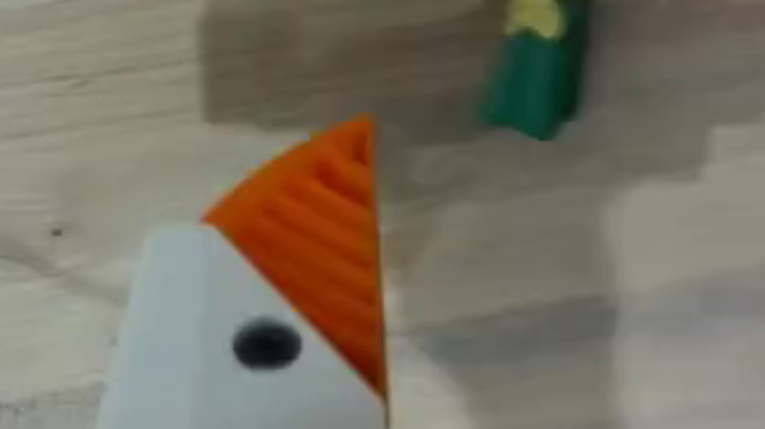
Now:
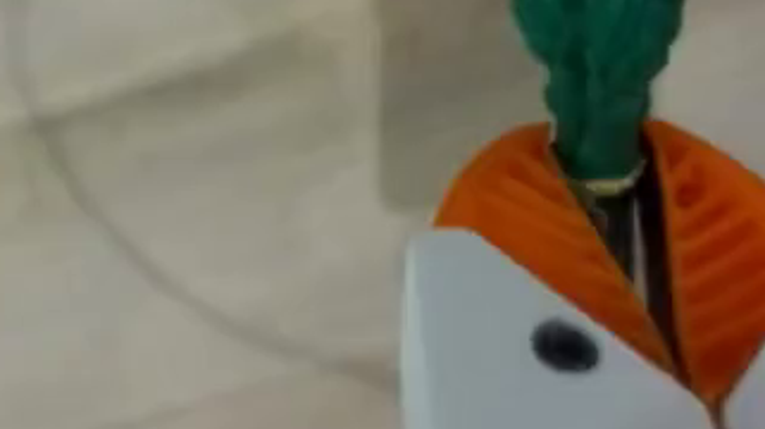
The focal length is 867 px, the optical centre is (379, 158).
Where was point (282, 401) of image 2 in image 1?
out of view
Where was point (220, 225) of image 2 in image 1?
out of view
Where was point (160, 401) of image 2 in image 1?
out of view
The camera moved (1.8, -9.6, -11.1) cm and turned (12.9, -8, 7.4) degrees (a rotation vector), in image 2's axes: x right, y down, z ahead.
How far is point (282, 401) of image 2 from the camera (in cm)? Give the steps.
Match in image 1: out of view, so can't triangulate
Estimated depth ≈ 38.5 cm
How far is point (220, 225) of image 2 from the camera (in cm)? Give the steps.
Match in image 1: out of view, so can't triangulate
Estimated depth ≈ 37.6 cm
